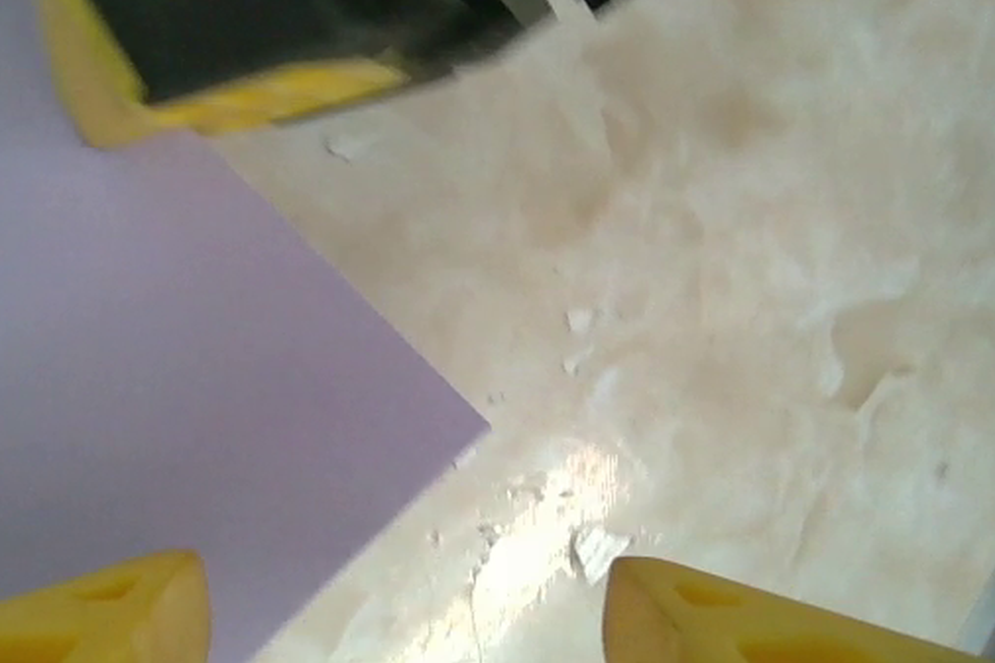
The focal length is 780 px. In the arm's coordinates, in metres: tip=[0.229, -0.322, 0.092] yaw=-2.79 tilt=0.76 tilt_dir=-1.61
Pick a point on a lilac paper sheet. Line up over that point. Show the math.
Lilac paper sheet: pixel (69, 359)
Going straight down, the gripper lands at: (278, 552)
Offset right in the picture: about -0.046 m
Offset up in the picture: about 0.038 m
Picture right, in the arm's axes = (cos(yaw), sin(yaw)) = (cos(-2.79), sin(-2.79)) = (-0.939, -0.344)
Picture up, in the arm's axes = (-sin(yaw), cos(yaw)) = (0.344, -0.939)
Move = offset right * picture right + offset up * picture up = -0.046 * (-0.939, -0.344) + 0.038 * (0.344, -0.939) = (0.056, -0.020) m
Target = tip + move = (0.229, -0.322) + (0.056, -0.020) = (0.285, -0.342) m
Length of the move = sqrt(0.056^2 + (-0.020)^2) = 0.059 m
Lined up already (within 0.02 m)? 0.059 >= 0.02, so no
